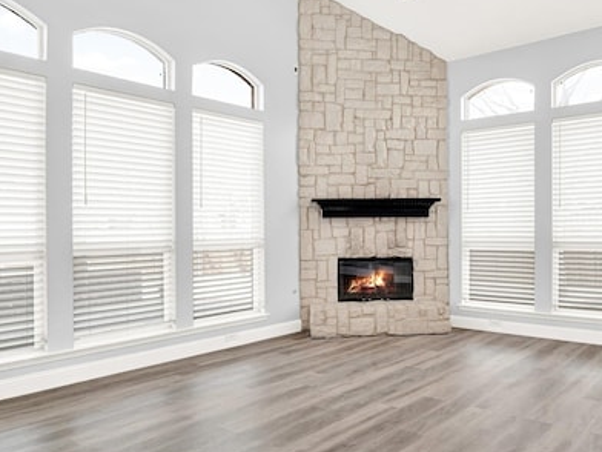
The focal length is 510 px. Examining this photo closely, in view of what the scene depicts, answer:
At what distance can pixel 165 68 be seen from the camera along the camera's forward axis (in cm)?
522

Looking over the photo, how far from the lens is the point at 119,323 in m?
4.83

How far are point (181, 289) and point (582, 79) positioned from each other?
486 centimetres

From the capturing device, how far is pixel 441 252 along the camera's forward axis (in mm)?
6273

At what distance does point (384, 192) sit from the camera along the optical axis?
6.22 meters

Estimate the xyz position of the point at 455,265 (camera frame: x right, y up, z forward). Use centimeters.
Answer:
(198, -50, 636)

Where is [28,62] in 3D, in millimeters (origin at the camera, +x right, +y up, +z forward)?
(-2060, 1254, 4282)

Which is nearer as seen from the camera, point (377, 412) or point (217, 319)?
point (377, 412)

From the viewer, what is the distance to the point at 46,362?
14.3 feet

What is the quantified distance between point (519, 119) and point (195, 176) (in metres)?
3.73

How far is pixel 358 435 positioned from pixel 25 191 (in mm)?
3132

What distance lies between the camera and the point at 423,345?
5.42 meters

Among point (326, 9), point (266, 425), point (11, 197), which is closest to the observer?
point (266, 425)

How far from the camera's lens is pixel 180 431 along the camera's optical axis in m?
3.35

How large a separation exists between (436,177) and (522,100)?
1.37 m

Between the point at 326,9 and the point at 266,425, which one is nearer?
the point at 266,425

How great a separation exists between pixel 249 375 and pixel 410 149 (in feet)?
11.1

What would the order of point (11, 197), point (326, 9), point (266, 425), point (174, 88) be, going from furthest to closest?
point (326, 9) > point (174, 88) > point (11, 197) > point (266, 425)

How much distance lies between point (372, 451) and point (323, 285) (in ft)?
11.0

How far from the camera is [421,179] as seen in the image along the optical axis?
6.30 metres

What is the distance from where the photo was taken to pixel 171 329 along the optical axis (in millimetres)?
5170

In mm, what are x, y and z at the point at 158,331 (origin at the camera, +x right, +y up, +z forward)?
(-1322, -1002, 5100)

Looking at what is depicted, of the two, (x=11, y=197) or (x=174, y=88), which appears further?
(x=174, y=88)
